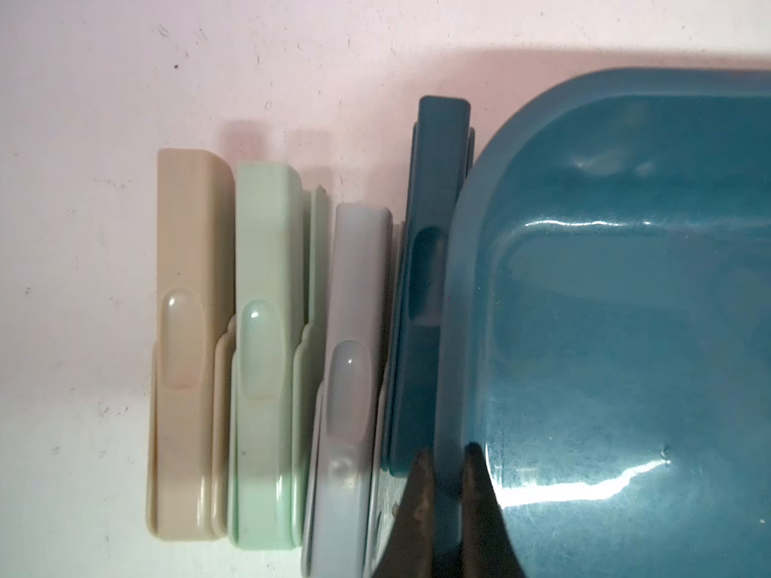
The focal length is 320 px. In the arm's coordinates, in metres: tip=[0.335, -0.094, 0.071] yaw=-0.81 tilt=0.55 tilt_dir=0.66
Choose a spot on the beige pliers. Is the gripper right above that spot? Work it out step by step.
Beige pliers: pixel (192, 302)
Where the gripper would land: (430, 435)
Gap right in the picture ≈ -0.087 m
Gap up in the picture ≈ 0.047 m
Picture right, in the arm's axes = (cos(yaw), sin(yaw)) = (cos(-0.81), sin(-0.81)) = (0.689, -0.724)
Picture up, in the arm's axes = (-sin(yaw), cos(yaw)) = (0.724, 0.689)
Move = gap right × picture right + gap up × picture up = -0.087 × (0.689, -0.724) + 0.047 × (0.724, 0.689) = (-0.026, 0.095) m
New position = tip + move = (0.335, -0.094) + (-0.026, 0.095) = (0.309, 0.001) m
Length of the move = √((-0.026)² + 0.095²) = 0.098 m
Lined up (within 0.02 m)? 0.098 ≥ 0.02, so no
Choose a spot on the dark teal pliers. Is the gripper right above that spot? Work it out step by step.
Dark teal pliers: pixel (424, 200)
Where the gripper would land: (430, 435)
Gap right in the picture ≈ -0.002 m
Gap up in the picture ≈ 0.082 m
Picture right, in the arm's axes = (cos(yaw), sin(yaw)) = (cos(-0.81), sin(-0.81)) = (0.689, -0.724)
Picture up, in the arm's axes = (-sin(yaw), cos(yaw)) = (0.724, 0.689)
Move = gap right × picture right + gap up × picture up = -0.002 × (0.689, -0.724) + 0.082 × (0.724, 0.689) = (0.058, 0.058) m
New position = tip + move = (0.335, -0.094) + (0.058, 0.058) = (0.393, -0.036) m
Length of the move = √(0.058² + 0.058²) = 0.082 m
Lined up (within 0.02 m)? 0.082 ≥ 0.02, so no
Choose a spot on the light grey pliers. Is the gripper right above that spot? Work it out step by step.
Light grey pliers: pixel (356, 302)
Where the gripper would land: (430, 435)
Gap right in the picture ≈ -0.027 m
Gap up in the picture ≈ 0.047 m
Picture right, in the arm's axes = (cos(yaw), sin(yaw)) = (cos(-0.81), sin(-0.81)) = (0.689, -0.724)
Picture up, in the arm's axes = (-sin(yaw), cos(yaw)) = (0.724, 0.689)
Move = gap right × picture right + gap up × picture up = -0.027 × (0.689, -0.724) + 0.047 × (0.724, 0.689) = (0.015, 0.052) m
New position = tip + move = (0.335, -0.094) + (0.015, 0.052) = (0.350, -0.042) m
Length of the move = √(0.015² + 0.052²) = 0.054 m
Lined up (within 0.02 m)? 0.054 ≥ 0.02, so no
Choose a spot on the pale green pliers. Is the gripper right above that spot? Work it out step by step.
Pale green pliers: pixel (267, 280)
Where the gripper would land: (430, 435)
Gap right in the picture ≈ -0.059 m
Gap up in the picture ≈ 0.054 m
Picture right, in the arm's axes = (cos(yaw), sin(yaw)) = (cos(-0.81), sin(-0.81)) = (0.689, -0.724)
Picture up, in the arm's axes = (-sin(yaw), cos(yaw)) = (0.724, 0.689)
Move = gap right × picture right + gap up × picture up = -0.059 × (0.689, -0.724) + 0.054 × (0.724, 0.689) = (-0.002, 0.080) m
New position = tip + move = (0.335, -0.094) + (-0.002, 0.080) = (0.333, -0.014) m
Length of the move = √((-0.002)² + 0.080²) = 0.080 m
Lined up (within 0.02 m)? 0.080 ≥ 0.02, so no
